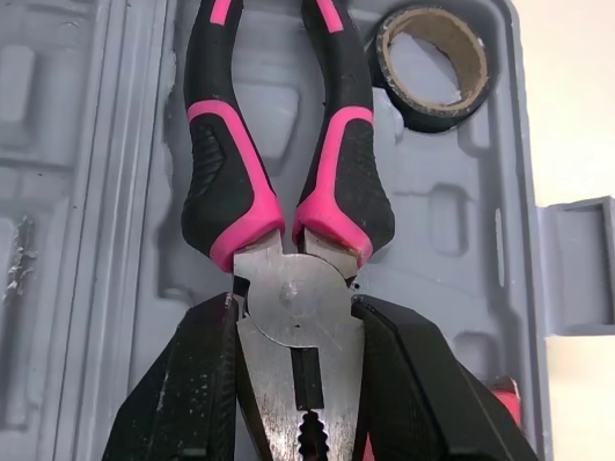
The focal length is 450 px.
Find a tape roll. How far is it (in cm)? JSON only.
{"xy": [430, 114], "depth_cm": 14.3}
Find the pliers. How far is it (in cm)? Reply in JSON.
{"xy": [291, 288], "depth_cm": 8.9}
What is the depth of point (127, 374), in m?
0.111
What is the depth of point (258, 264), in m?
0.092
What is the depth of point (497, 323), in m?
0.139
